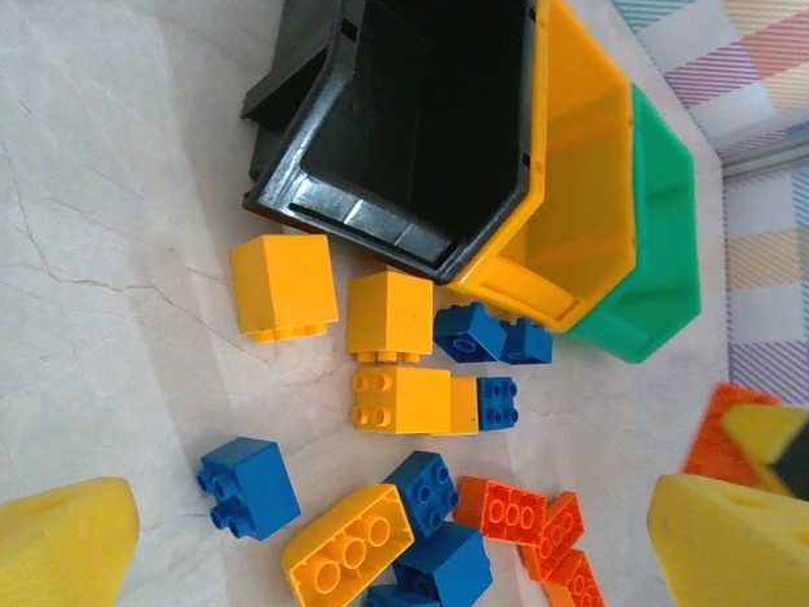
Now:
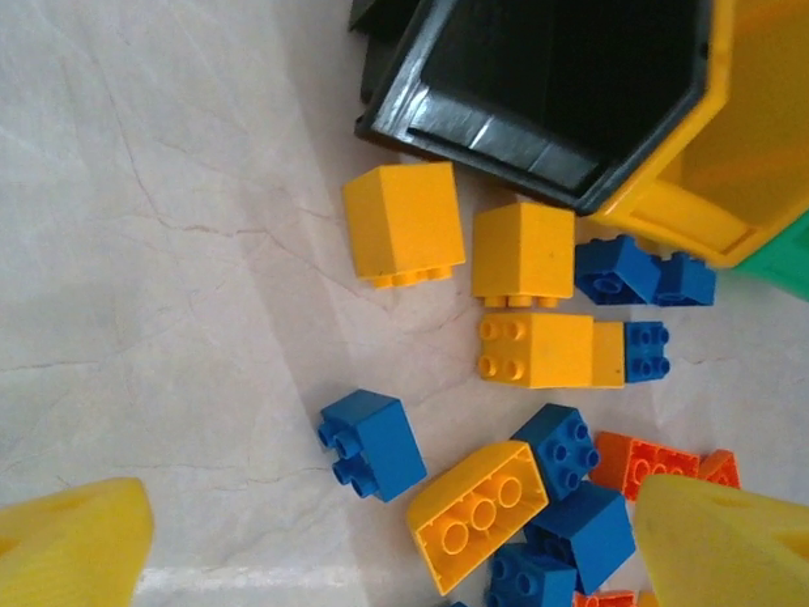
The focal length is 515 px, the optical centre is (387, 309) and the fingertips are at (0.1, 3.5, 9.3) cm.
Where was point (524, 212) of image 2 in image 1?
[390, 279]
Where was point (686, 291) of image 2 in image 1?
[529, 350]
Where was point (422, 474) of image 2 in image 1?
[297, 513]
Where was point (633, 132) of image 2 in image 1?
[477, 218]
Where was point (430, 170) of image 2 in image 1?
[309, 240]
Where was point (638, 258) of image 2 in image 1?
[488, 322]
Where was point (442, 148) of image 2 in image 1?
[320, 222]
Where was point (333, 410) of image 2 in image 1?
[213, 456]
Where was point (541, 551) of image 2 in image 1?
[409, 590]
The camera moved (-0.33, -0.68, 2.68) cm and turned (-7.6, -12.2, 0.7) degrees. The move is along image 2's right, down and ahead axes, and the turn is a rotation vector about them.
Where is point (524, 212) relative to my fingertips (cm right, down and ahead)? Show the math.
In image 1: (390, 279)
Lens distortion: small
Corrected for the turn = (390, 279) rotated by (7.6, 12.2, -0.7) degrees = (502, 207)
Shift in x = 502 - 524 = -22 px
Pixels from centre = 502 - 387 = 115 px
Depth = (focal length · move right - pixels from centre · move ahead) / shift = (515 · (-0.33) - 115 · 2.68) / (-22) = (-169.95 - 308.2) / (-22) = -478.15 / (-22) = 21.7 cm
Right of the camera = (x - centre x) · depth / focal length = (524 - 387) · 21.7 / 515 = 5.8 cm
Down from the camera = (y - centre y) · depth / focal length = (212 - 309) · 21.7 / 515 = -4.1 cm
Offset = (right, down, depth) - fingertips = (5.8, -4.1, 21.7) - (0.1, 3.5, 9.3) = (5.7, -7.6, 12.4) cm
Between the fingers? no
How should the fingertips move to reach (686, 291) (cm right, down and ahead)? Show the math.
In image 1: (529, 350)
Lens distortion: small, but the point shifts too little to triangulate reliably
Estimated depth ≈ 26.9 cm
Right of the camera ≈ 15.8 cm
Down from the camera ≈ -1.0 cm
Offset = (right, down, depth) - fingertips = (15.8, -1.0, 26.9) - (0.1, 3.5, 9.3) = (15.7, -4.5, 17.6) cm
Between the fingers? no
